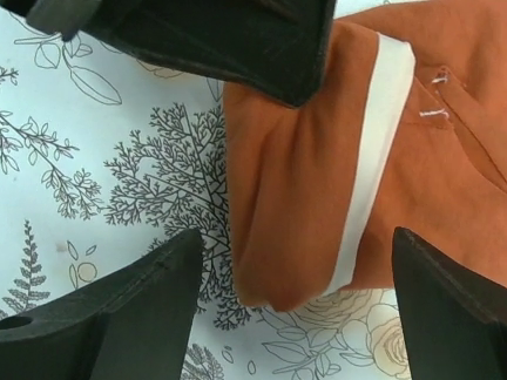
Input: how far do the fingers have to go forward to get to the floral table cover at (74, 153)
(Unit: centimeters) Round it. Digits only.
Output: 3
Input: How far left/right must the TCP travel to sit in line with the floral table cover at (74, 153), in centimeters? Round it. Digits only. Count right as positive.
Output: -8
